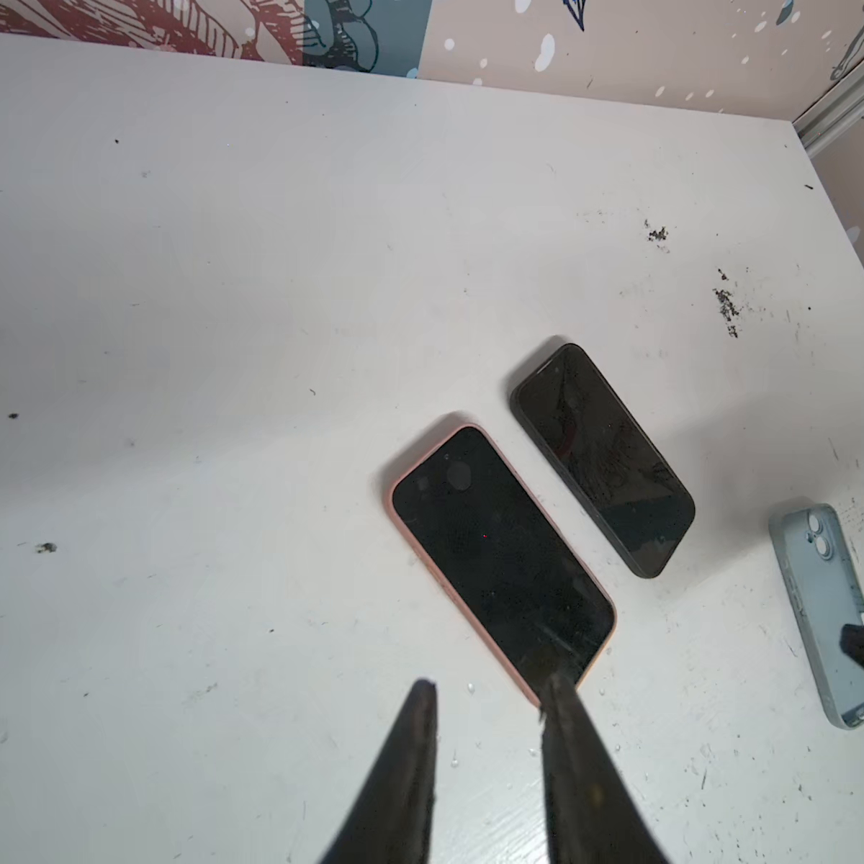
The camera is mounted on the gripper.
**The empty light-blue phone case at 826,621 should sit in the middle of the final image. Adding canvas is not allowed, only trimming: which side, right or left?**
Left.

**Suppose a camera move to centre the bare black phone is too small. Which side of centre will the bare black phone still be on, right or left?**
Right.

**A card covers exactly one half of the image, left or right. Which half must it be if the bare black phone is hidden?**
Right.

